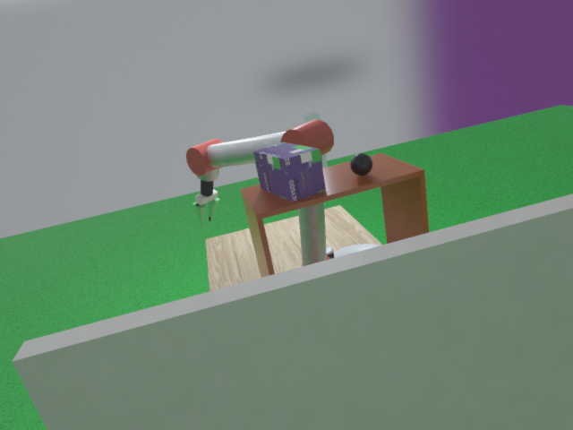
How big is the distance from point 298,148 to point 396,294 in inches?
18.95

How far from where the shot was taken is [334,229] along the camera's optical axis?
1.821m

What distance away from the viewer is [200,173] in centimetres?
137.8

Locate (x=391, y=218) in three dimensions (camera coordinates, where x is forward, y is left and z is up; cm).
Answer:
(90.1, -22.1, -0.7)

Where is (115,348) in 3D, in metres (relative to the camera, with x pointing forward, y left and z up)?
(0.263, 0.105, -0.082)

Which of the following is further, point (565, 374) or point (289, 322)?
point (565, 374)

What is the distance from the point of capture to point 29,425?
6.713ft

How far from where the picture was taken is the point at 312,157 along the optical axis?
0.706 metres

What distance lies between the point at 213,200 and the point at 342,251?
1.655 ft

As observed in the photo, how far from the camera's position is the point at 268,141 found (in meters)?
1.164

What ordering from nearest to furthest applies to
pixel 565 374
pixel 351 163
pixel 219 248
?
pixel 565 374 → pixel 351 163 → pixel 219 248

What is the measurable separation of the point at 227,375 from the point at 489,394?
0.212 m

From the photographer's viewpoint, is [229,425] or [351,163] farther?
[351,163]

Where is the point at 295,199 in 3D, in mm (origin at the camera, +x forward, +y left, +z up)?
(709, -14, 26)

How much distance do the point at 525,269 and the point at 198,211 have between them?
4.218 ft

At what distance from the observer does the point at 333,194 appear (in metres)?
0.711

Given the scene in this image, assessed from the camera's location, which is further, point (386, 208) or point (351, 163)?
point (386, 208)

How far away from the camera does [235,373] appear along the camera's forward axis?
28.7cm

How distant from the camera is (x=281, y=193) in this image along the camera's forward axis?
73.8cm

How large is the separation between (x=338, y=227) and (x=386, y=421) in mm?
1520

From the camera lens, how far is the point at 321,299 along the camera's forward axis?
28.2 cm

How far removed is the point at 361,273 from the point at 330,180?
511mm

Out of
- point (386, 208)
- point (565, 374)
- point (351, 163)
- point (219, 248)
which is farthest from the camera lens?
point (219, 248)
